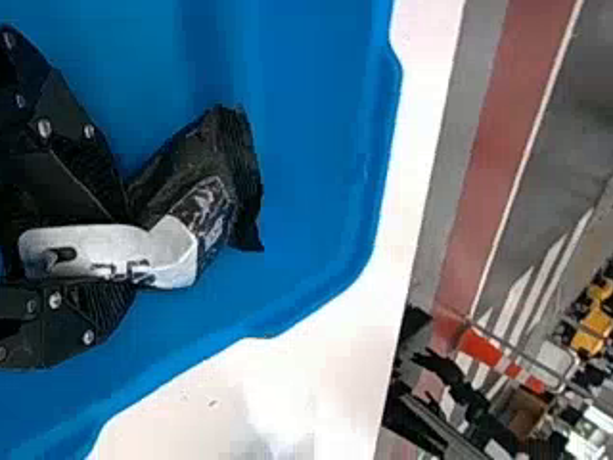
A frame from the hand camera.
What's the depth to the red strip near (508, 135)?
264.8 cm.

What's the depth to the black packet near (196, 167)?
18.5 cm.

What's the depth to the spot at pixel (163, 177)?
17.9 cm.

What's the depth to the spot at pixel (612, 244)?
876.3 cm.

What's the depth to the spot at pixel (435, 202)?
231.3 cm.

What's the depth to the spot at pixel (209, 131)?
18.8 cm.

